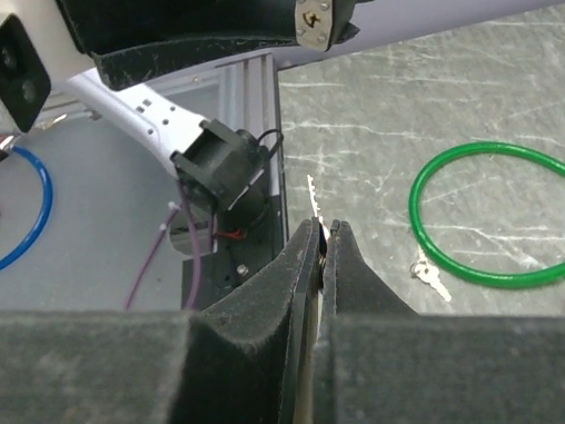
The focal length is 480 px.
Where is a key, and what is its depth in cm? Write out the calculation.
Position in the image: (425, 272)
Opposite edges: (414, 263), (446, 288)
Apparent size = sqrt((446 - 414)^2 + (288 - 263)^2) = 41 px
Actual size: about 4.4 cm
Depth = focal length * actual size / apparent size = 480 * 4.4 / 41 = 51.5 cm
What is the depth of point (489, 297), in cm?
50.6
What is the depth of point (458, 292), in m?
0.52
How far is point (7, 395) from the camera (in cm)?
3.0
